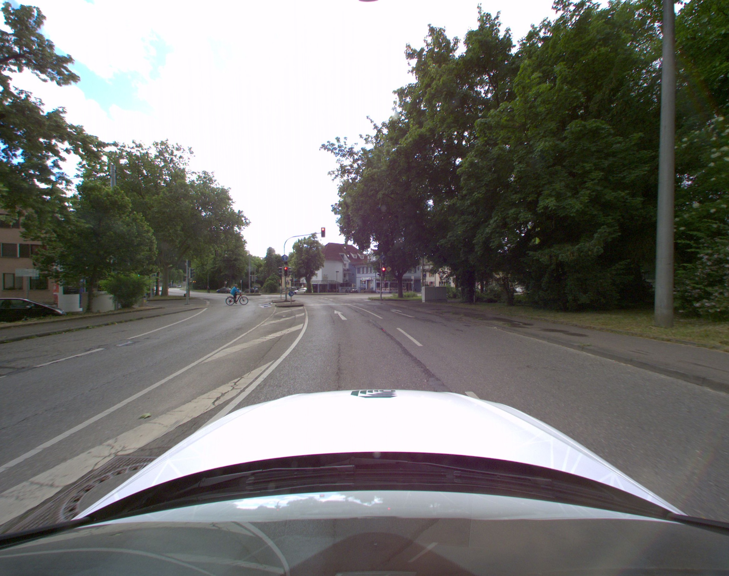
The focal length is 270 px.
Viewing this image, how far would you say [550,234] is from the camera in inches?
485

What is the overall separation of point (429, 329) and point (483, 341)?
2254 mm

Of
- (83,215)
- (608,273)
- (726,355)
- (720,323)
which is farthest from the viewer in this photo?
(83,215)

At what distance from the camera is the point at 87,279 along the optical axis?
14865 mm

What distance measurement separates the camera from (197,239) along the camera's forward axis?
31219 mm

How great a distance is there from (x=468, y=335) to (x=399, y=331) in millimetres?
2180

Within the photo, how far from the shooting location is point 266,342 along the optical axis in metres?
7.73

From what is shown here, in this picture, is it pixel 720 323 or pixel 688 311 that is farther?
pixel 688 311

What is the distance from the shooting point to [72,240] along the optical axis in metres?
14.2

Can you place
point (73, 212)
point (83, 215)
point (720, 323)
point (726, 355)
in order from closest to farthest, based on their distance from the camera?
point (726, 355) < point (720, 323) < point (73, 212) < point (83, 215)

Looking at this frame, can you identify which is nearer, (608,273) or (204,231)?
(608,273)

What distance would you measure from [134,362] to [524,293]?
14912mm

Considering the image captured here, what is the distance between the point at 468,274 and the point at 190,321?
17058 millimetres

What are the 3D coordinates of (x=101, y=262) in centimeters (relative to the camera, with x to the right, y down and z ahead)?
(-1459, -129, 1484)

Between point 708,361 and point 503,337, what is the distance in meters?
3.62

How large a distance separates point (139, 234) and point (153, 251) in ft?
3.79

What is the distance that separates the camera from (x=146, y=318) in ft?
44.8

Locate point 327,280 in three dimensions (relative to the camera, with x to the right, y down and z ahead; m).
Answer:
(-11.52, -1.60, 73.93)

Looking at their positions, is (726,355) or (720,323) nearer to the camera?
(726,355)

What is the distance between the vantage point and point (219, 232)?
126 ft

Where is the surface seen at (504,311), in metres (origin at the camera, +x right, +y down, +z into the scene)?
(6.63, 1.21, 13.38)

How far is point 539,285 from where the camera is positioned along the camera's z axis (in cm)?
1136

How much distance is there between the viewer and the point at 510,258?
12961 mm
